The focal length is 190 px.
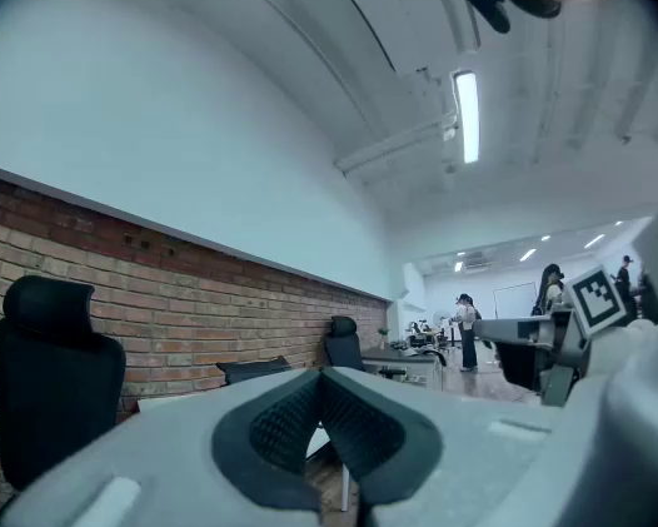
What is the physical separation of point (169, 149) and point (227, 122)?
17.36 inches

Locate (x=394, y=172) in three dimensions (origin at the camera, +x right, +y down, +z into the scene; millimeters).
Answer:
(974, -1363, 2617)

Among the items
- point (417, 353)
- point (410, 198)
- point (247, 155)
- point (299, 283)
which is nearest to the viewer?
point (247, 155)

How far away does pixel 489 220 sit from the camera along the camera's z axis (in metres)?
2.504

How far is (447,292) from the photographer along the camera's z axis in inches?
214.34

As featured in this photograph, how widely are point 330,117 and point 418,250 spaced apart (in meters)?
2.319

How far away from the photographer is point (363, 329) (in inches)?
83.65

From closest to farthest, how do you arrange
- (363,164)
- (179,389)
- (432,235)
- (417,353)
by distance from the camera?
(179,389), (417,353), (363,164), (432,235)

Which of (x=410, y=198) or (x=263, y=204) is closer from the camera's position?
(x=263, y=204)

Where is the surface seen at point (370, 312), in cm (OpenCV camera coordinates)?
(55.7, 63.9, 240.8)

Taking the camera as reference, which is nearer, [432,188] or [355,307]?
[355,307]

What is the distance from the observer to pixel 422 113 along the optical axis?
172.2cm

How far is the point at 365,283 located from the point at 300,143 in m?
1.521

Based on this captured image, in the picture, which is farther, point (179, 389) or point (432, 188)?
point (432, 188)

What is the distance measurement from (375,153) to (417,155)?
2.932 ft

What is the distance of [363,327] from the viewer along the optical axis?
2.138 meters

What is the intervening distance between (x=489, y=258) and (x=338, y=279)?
18.897 ft

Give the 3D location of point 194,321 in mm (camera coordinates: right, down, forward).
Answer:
(-597, 249, 702)

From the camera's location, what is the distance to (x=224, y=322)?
824 millimetres

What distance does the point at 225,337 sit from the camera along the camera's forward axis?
0.808 m

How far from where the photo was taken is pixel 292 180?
4.224 feet

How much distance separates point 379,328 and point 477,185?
305.1 centimetres

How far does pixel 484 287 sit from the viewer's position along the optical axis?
15.629ft
